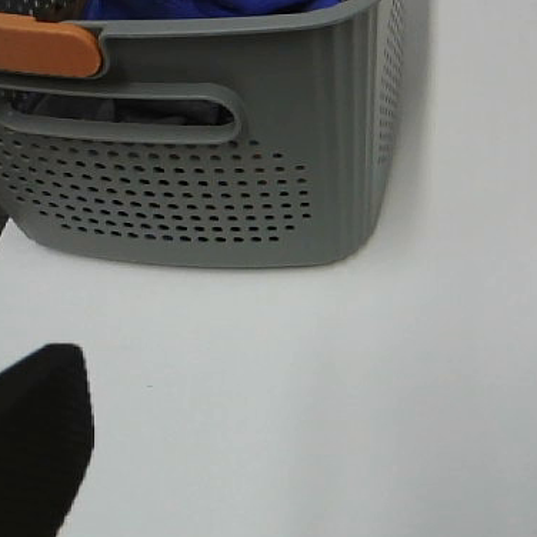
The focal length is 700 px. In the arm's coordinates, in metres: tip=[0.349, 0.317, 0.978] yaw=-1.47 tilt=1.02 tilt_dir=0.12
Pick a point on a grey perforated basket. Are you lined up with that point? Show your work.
Grey perforated basket: at (197, 167)
Spot straight below the gripper: below the picture
Gap right in the picture ≈ -0.085 m
Gap up in the picture ≈ 0.183 m
Picture right, in the arm's axes = (cos(yaw), sin(yaw)) = (cos(-1.47), sin(-1.47)) = (0.101, -0.995)
Picture up, in the arm's axes = (-sin(yaw), cos(yaw)) = (0.995, 0.101)
Move = gap right × picture right + gap up × picture up = -0.085 × (0.101, -0.995) + 0.183 × (0.995, 0.101) = (0.173, 0.103) m
Goal = tip + move = (0.349, 0.317) + (0.173, 0.103) = (0.522, 0.420) m
Length of the move = √(0.173² + 0.103²) = 0.201 m
Lined up (within 0.02 m)? 0.201 ≥ 0.02, so no
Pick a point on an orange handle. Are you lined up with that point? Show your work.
Orange handle: at (3, 37)
Spot straight below the gripper: below the picture
Gap right in the picture ≈ -0.147 m
Gap up in the picture ≈ 0.181 m
Picture right, in the arm's axes = (cos(yaw), sin(yaw)) = (cos(-1.47), sin(-1.47)) = (0.101, -0.995)
Picture up, in the arm's axes = (-sin(yaw), cos(yaw)) = (0.995, 0.101)
Move = gap right × picture right + gap up × picture up = -0.147 × (0.101, -0.995) + 0.181 × (0.995, 0.101) = (0.165, 0.165) m
Goal = tip + move = (0.349, 0.317) + (0.165, 0.165) = (0.514, 0.482) m
Length of the move = √(0.165² + 0.165²) = 0.233 m
Lined up (within 0.02 m)? 0.233 ≥ 0.02, so no
